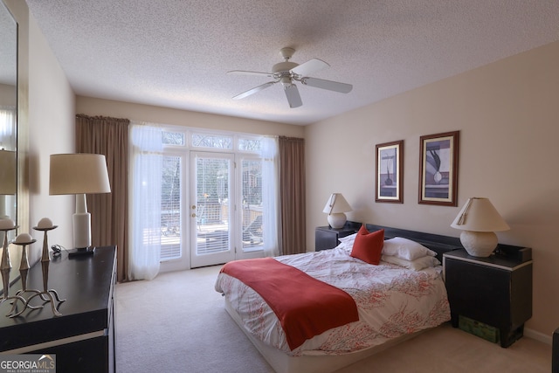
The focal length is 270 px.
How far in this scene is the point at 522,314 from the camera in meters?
2.46

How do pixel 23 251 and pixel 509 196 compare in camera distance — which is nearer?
pixel 23 251

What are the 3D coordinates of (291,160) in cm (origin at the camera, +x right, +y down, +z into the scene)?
(24, -53, 548)

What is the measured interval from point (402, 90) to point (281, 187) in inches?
106

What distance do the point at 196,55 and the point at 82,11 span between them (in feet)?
2.99

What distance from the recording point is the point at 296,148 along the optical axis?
5.55 m

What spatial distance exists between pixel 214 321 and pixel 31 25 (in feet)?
9.85

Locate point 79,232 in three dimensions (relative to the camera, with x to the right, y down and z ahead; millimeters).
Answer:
(-1699, 392, 2311)

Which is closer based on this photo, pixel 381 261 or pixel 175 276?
pixel 381 261

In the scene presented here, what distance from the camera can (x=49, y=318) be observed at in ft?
3.41

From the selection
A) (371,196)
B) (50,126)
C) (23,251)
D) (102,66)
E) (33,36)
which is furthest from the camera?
(371,196)

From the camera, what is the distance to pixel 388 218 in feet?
13.0

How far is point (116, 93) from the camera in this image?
3.75m

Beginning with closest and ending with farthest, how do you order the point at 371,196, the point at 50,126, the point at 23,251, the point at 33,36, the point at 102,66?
the point at 23,251
the point at 33,36
the point at 50,126
the point at 102,66
the point at 371,196

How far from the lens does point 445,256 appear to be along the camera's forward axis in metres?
2.78

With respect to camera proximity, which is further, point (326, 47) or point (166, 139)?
point (166, 139)

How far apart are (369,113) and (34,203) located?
13.4ft

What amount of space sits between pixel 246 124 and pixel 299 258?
9.13ft

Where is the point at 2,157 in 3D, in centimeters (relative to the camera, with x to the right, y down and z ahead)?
(-144, -15, 142)

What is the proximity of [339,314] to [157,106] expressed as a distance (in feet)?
13.0

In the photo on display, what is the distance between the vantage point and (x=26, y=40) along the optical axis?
6.00 feet

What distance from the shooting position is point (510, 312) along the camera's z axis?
7.63 feet

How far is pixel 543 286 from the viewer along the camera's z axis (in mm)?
2516
